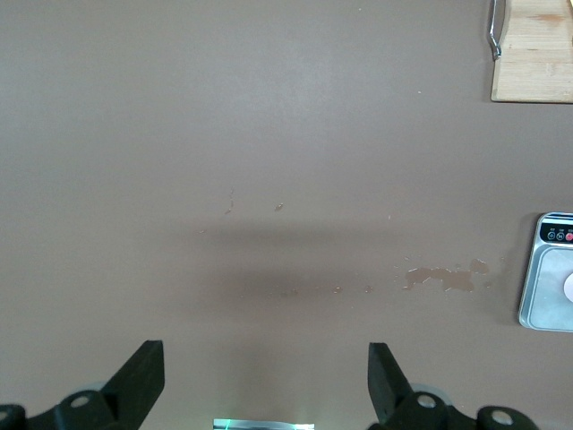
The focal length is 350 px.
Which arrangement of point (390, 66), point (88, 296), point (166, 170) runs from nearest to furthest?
point (390, 66) < point (166, 170) < point (88, 296)

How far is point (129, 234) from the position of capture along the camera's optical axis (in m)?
0.60

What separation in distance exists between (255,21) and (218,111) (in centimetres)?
14.5

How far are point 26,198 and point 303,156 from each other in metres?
0.48

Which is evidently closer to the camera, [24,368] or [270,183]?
[270,183]

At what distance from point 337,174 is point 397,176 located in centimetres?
10.0

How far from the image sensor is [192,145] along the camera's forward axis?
565 mm

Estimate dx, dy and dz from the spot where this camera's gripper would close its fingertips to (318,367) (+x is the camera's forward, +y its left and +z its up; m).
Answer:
(0.478, -0.064, -0.214)

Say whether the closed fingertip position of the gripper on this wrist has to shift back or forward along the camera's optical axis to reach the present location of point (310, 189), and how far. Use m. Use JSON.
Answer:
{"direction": "forward", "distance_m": 0.411}

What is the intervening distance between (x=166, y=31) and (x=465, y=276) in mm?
633

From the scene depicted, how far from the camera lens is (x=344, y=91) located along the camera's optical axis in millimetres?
542

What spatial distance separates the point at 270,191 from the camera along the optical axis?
57.7 cm

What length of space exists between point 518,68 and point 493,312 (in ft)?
1.32

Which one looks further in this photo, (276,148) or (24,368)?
(24,368)

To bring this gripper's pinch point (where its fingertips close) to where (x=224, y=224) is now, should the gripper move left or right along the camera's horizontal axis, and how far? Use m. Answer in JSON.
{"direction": "left", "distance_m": 0.100}

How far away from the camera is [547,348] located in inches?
24.51

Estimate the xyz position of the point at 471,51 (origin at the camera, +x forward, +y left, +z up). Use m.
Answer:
(0.525, -0.278, 0.256)

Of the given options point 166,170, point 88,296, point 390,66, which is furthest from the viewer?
point 88,296

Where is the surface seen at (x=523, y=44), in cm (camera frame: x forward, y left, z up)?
(51.4, -35.0, 26.1)

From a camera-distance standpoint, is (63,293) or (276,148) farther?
(63,293)

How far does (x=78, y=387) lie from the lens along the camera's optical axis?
2.177 feet

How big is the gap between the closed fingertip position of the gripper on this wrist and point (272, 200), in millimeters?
427

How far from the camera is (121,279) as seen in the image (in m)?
0.62

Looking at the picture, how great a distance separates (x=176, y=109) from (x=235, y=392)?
52.2 cm

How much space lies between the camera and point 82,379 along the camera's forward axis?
66.0cm

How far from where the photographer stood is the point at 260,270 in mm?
606

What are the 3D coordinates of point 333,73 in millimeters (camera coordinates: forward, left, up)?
(537, -69, 225)
